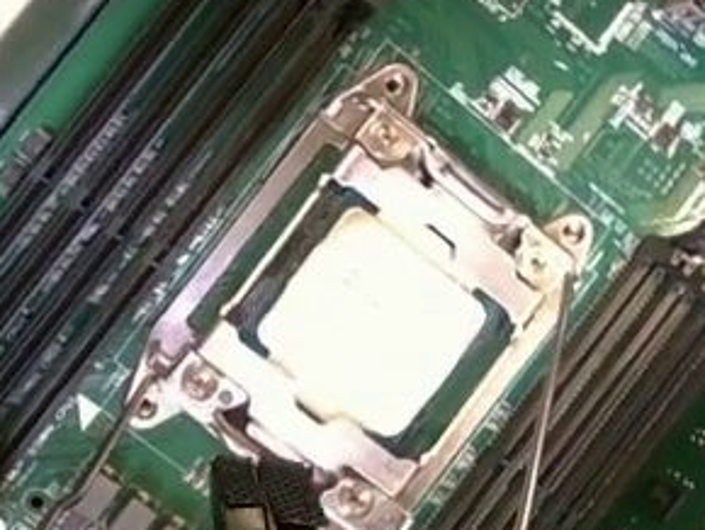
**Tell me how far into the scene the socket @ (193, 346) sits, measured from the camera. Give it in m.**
0.211

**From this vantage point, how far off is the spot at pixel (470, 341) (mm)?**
228

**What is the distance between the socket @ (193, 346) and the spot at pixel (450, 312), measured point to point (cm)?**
5.9

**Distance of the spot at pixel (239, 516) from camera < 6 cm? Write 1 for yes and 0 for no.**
0

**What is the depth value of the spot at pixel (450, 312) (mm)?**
224

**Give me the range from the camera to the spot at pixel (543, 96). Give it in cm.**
23.4

